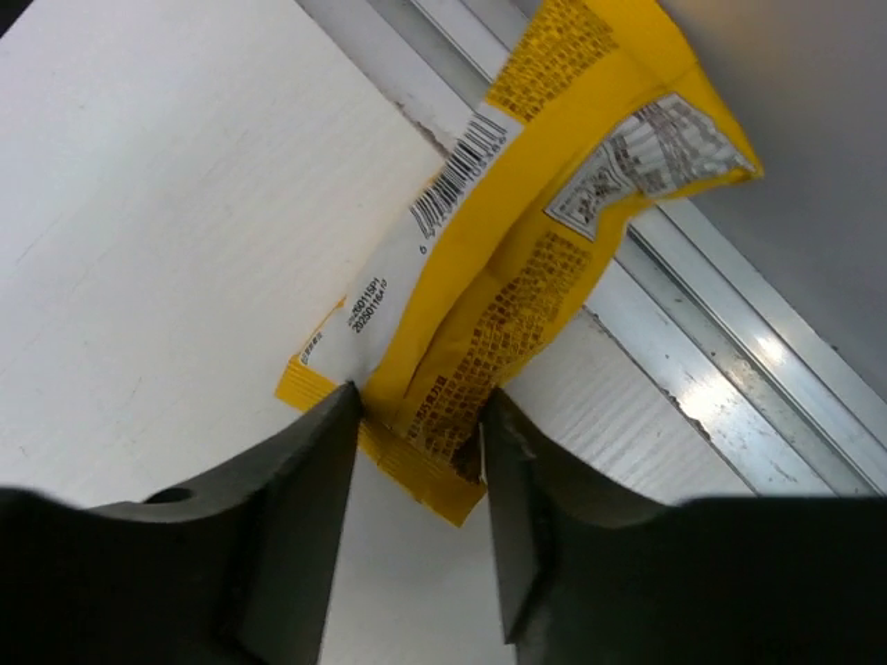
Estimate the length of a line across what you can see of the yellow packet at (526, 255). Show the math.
Real span ≈ 11.9 cm
Edge pixels: (374, 460), (685, 42)
Span in the image = √((685 − 374)² + (460 − 42)²) = 521 px
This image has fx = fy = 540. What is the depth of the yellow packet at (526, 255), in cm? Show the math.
Depth = focal length × real span ÷ span in the image = 540 × 11.9 ÷ 521 = 12.3 cm
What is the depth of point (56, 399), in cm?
15.8
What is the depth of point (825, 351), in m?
0.146
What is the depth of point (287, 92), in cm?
14.6
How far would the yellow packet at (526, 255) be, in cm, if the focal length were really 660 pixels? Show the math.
Depth = focal length × real span ÷ span in the image = 660 × 11.9 ÷ 521 = 15.1 cm
